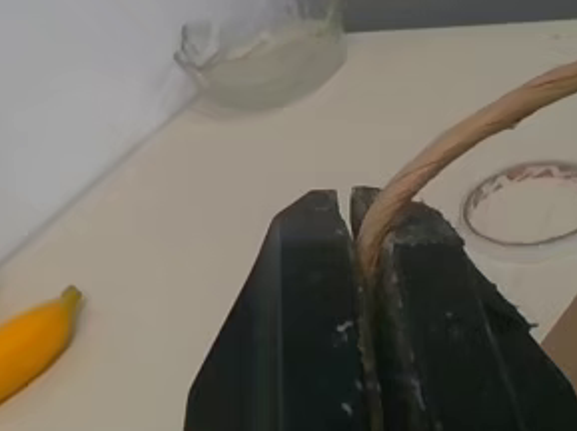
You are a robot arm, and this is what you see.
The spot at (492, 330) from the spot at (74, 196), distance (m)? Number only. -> 0.677
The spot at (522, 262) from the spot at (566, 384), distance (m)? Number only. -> 0.360
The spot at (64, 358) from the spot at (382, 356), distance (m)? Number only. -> 0.476
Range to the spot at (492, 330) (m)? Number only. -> 0.069
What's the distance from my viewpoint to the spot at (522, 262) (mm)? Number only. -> 414
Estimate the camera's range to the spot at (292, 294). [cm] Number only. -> 7.0
